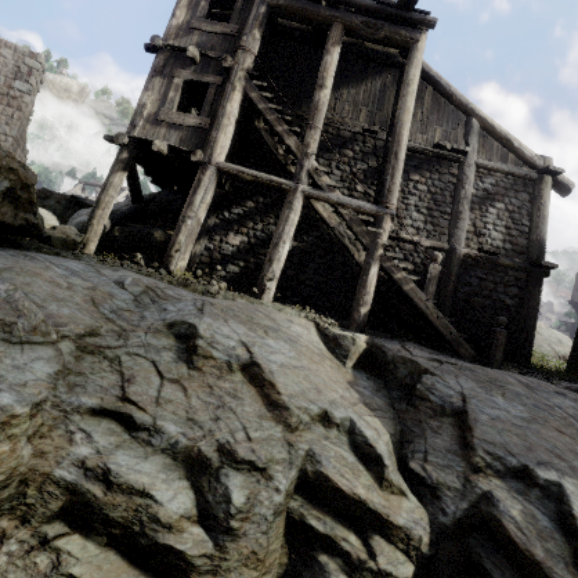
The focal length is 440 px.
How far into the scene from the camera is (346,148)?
13360mm

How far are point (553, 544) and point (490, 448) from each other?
1372 mm

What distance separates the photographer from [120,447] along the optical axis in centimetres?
562

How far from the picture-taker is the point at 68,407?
557cm

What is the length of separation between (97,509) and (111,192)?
792 cm

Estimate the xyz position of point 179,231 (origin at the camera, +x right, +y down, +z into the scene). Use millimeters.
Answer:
(-2714, -1473, 10805)

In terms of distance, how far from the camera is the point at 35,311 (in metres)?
5.69

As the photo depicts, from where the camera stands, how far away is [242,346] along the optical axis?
722 centimetres

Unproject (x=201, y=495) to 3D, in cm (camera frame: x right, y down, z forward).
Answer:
(-107, 247, 578)

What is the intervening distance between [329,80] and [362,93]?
2676 millimetres

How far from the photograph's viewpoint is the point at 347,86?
13.4 metres

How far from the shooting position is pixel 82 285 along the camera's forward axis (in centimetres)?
691

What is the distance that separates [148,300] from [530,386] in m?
7.27

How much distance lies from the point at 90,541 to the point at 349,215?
8.30m

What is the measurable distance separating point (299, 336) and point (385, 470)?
2.78 m

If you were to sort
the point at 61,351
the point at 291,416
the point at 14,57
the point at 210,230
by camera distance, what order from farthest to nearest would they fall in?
the point at 14,57 > the point at 210,230 > the point at 291,416 > the point at 61,351

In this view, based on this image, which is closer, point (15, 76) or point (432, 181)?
point (432, 181)

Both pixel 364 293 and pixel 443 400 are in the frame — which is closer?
pixel 443 400

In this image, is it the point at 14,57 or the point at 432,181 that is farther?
the point at 14,57

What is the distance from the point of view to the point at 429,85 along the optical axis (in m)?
13.5

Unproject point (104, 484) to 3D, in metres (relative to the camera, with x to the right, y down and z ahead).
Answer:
(-2.06, 2.13, 5.26)

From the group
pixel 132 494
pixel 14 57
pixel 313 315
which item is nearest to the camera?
pixel 132 494

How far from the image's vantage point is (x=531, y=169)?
13528mm
